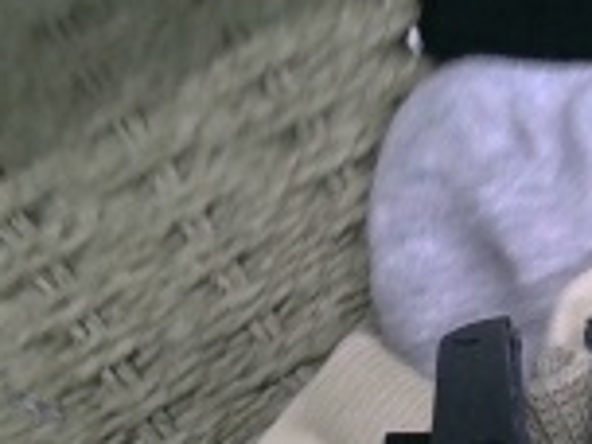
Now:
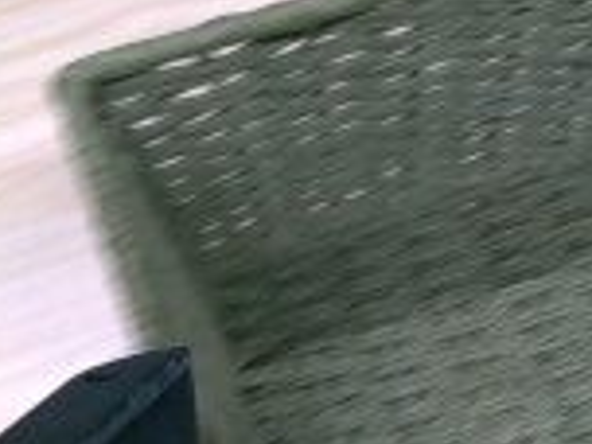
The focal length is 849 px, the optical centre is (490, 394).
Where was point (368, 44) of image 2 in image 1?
out of view
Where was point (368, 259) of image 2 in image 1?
out of view
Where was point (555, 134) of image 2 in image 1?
out of view
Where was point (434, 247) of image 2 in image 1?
out of view
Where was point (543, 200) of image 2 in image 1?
out of view
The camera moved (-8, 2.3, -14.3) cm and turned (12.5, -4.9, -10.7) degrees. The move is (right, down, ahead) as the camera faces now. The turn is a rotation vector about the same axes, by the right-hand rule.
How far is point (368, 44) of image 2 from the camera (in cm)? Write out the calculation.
Same point in image 1: out of view, so can't triangulate
Depth ≈ 20.9 cm
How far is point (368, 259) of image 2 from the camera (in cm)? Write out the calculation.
Same point in image 1: out of view, so can't triangulate
Depth ≈ 29.5 cm
